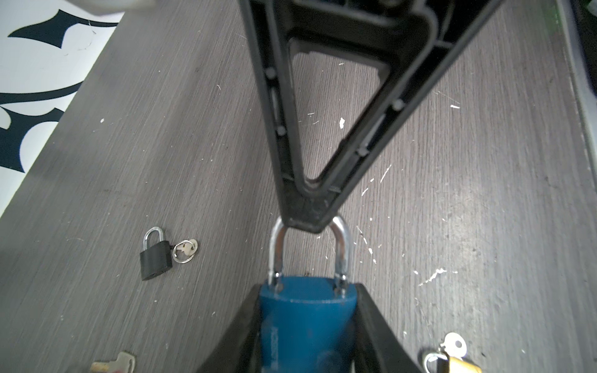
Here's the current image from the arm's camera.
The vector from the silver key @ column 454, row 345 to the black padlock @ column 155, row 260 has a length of 28.3 centimeters.
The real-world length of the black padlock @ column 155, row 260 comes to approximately 5.7 centimeters.
